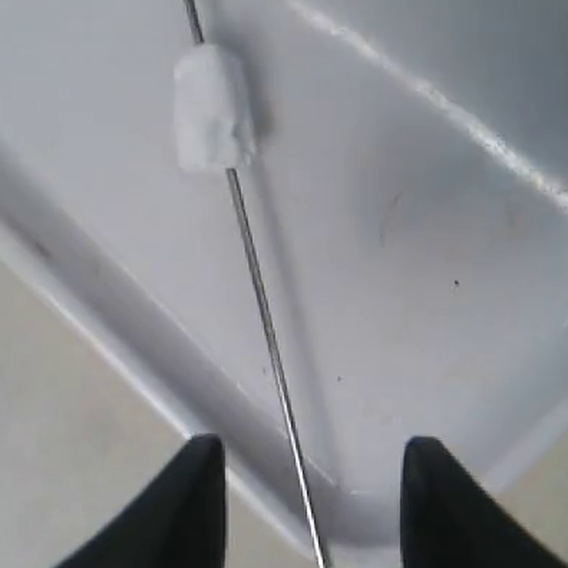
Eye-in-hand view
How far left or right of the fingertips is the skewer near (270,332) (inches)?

0.5in left

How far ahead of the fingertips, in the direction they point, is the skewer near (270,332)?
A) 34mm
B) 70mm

B

